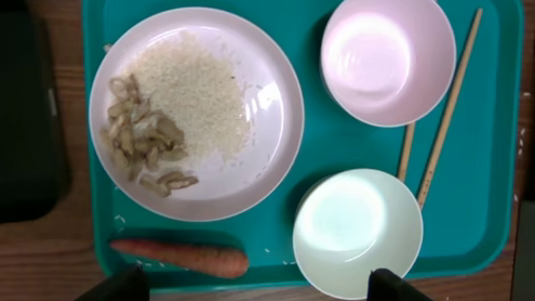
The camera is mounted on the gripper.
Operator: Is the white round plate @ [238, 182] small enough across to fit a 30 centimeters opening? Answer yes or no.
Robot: yes
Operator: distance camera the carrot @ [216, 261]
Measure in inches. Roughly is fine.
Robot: The camera is 13 inches from the carrot @ [216, 261].
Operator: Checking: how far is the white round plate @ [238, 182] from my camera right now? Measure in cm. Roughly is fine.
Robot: Roughly 34 centimeters from the viewpoint.
